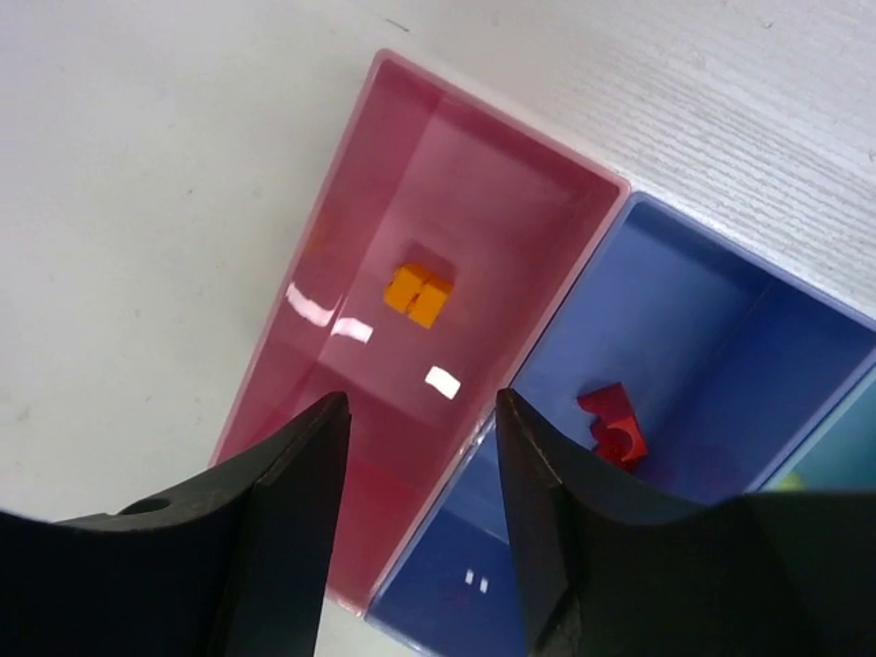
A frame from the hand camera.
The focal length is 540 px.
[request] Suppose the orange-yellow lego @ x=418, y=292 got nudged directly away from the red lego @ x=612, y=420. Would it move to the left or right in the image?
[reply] Left
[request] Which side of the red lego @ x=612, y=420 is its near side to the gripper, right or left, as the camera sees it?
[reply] Left
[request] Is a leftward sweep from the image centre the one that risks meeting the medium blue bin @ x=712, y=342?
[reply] No
